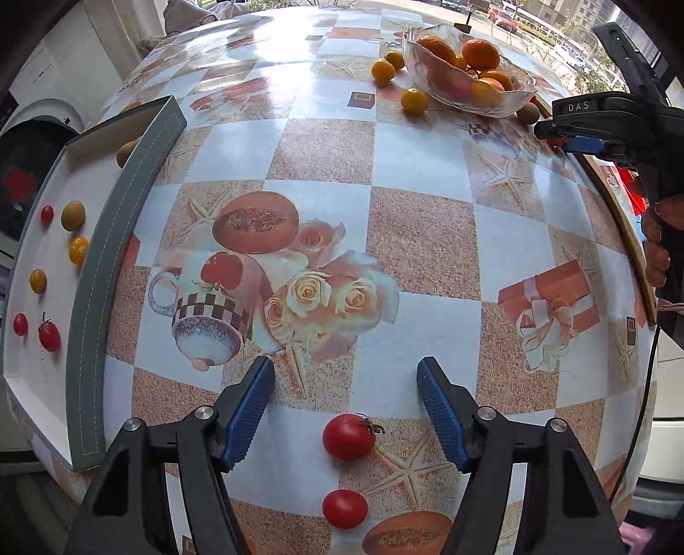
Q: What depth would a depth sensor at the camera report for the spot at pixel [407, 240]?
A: Around 14.0 cm
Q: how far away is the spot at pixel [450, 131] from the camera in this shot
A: Around 16.5 cm
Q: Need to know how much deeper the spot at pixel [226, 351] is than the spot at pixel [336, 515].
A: Around 3.6 cm
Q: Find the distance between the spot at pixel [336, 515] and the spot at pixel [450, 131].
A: Around 25.4 cm
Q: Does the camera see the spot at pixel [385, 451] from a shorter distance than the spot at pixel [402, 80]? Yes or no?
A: Yes
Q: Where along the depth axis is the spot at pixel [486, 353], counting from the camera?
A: Around 12.4 cm
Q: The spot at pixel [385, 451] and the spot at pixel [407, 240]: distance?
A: Around 11.1 cm
